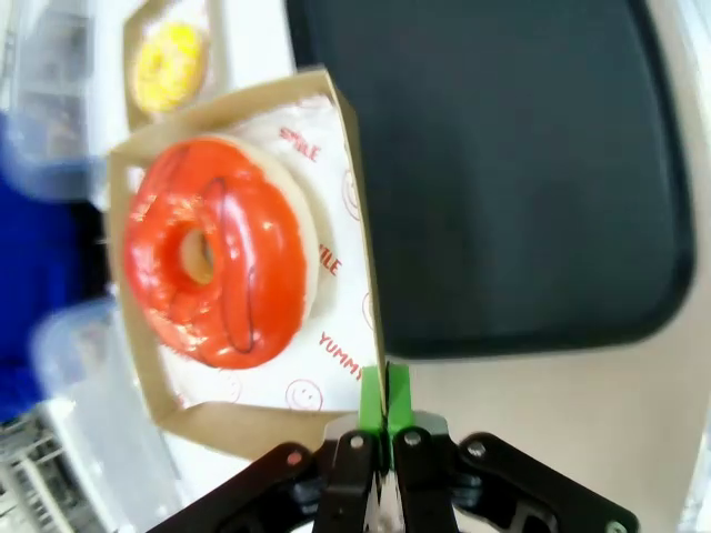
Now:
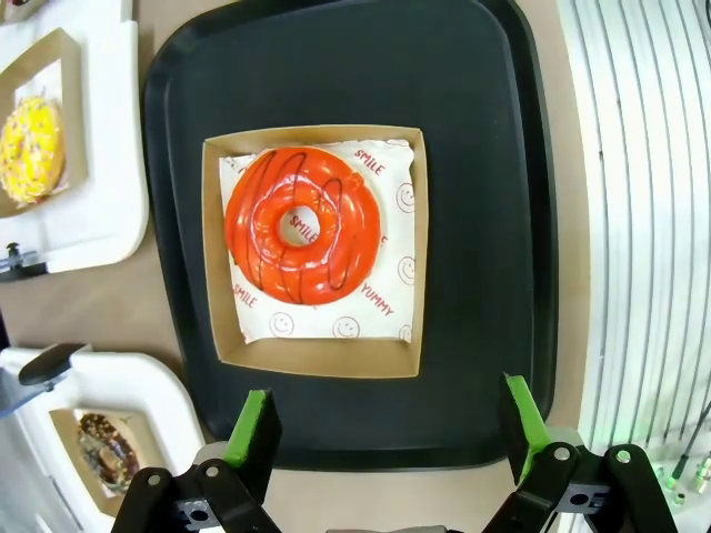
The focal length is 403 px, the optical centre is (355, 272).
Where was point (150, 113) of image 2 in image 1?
[294, 16]
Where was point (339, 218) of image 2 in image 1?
moved
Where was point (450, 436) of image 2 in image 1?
[602, 308]
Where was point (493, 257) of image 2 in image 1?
[623, 111]
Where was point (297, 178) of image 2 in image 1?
moved
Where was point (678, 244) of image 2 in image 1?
out of view
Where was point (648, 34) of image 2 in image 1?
out of view
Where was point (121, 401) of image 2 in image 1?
hidden
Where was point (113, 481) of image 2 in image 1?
hidden
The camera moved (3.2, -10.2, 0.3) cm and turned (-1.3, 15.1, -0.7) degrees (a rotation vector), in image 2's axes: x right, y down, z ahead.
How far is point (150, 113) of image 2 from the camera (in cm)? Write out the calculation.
Match in image 1: (294, 16)
Lens distortion: too large to triangulate
Estimated depth ≈ 25.4 cm
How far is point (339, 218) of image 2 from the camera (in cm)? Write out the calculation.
Match in image 1: it moved, so can't triangulate
Estimated depth ≈ 22.5 cm
